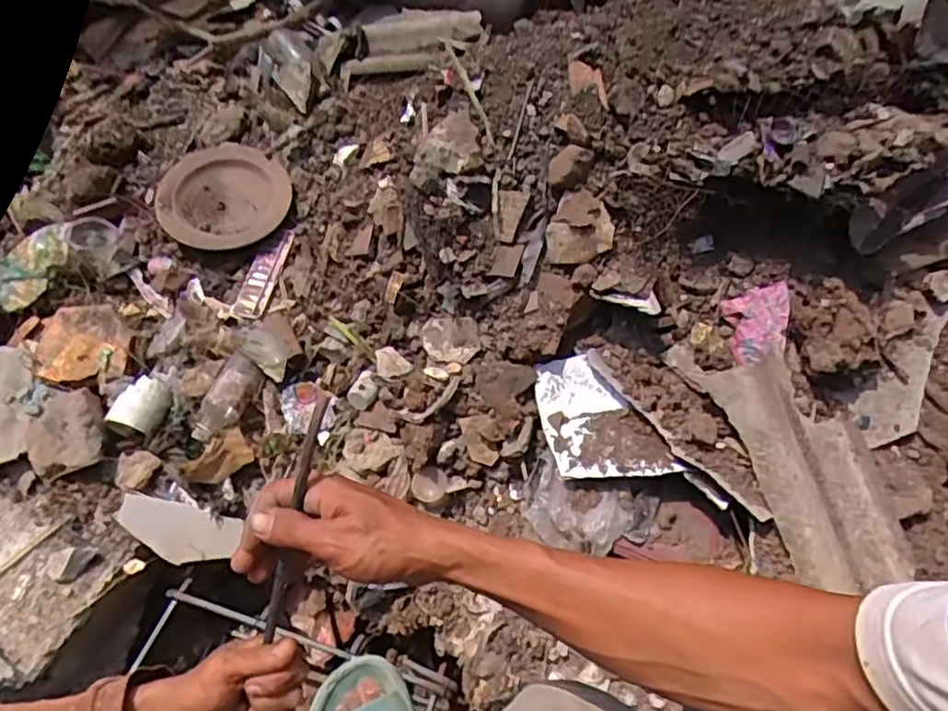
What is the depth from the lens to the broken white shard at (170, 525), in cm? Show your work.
Opposite edges: (114, 515), (235, 550)
Real span parallel to the image plane ≈ 16.4 cm
Span in the image = √((235 - 114)² + (550 - 515)²) = 126 px
Focal length ≈ 650 px
Distance = focal length × real span / span in the image = 650 × 16.4 / 126 = 84.6 cm
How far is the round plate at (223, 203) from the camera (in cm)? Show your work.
Opposite edges: (154, 196), (292, 196)
Real span parallel to the image plane ≈ 20.7 cm
Span in the image = 292 - 154 = 138 px
Distance = focal length × real span / span in the image = 650 × 20.7 / 138 = 97.5 cm
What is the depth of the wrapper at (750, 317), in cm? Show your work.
Opposite edges: (720, 314), (789, 296)
Real span parallel to the image plane ≈ 8.2 cm
Span in the image = √((789 - 720)² + (314 - 296)²) = 71 px
Distance = focal length × real span / span in the image = 650 × 8.2 / 71 = 75.1 cm
